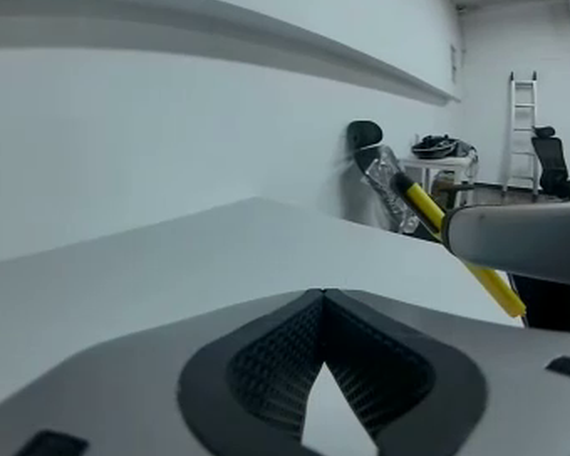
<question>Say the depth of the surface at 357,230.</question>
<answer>Roughly 72.4 cm from the viewpoint.</answer>
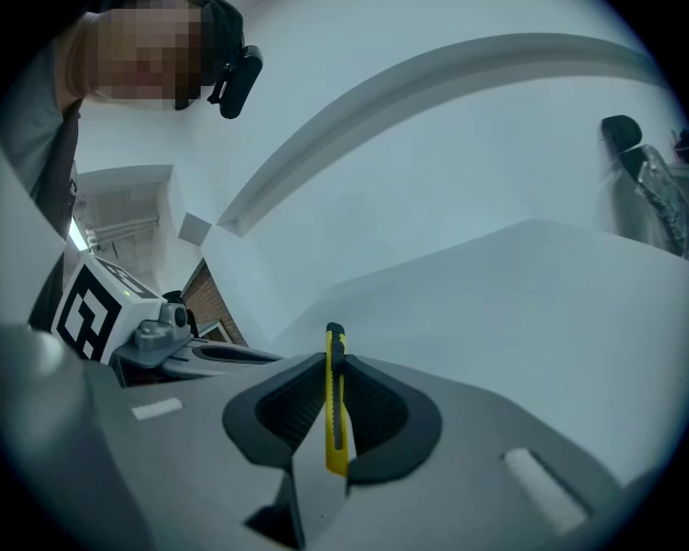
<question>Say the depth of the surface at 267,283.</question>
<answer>Roughly 122.1 cm from the viewpoint.</answer>
